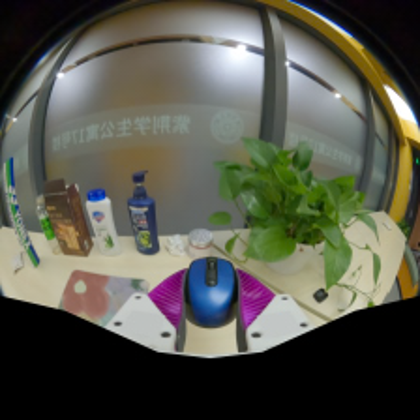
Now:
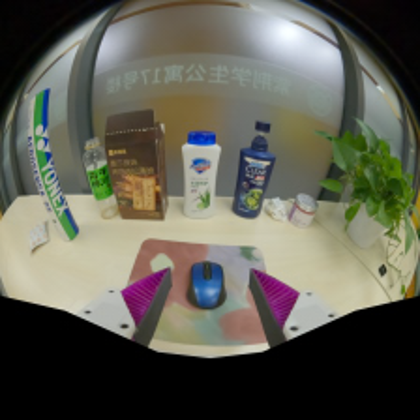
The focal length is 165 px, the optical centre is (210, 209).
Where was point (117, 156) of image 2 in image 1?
[52, 211]
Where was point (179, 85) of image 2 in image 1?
[96, 142]
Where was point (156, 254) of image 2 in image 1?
[78, 280]
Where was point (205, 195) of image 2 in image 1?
[108, 238]
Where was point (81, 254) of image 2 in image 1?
[41, 277]
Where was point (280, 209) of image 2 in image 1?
[176, 245]
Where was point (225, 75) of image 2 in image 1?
[129, 128]
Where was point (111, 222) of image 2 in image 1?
[58, 256]
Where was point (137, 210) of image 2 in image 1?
[70, 249]
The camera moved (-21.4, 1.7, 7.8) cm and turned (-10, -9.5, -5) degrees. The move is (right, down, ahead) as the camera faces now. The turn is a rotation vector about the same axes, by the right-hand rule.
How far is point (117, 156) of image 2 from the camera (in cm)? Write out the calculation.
Match in image 1: (52, 211)
Lens distortion: too large to triangulate
Depth by eye ≈ 28.5 cm
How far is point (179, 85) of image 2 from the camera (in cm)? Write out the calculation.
Match in image 1: (96, 142)
Lens distortion: too large to triangulate
Depth by eye ≈ 37.0 cm
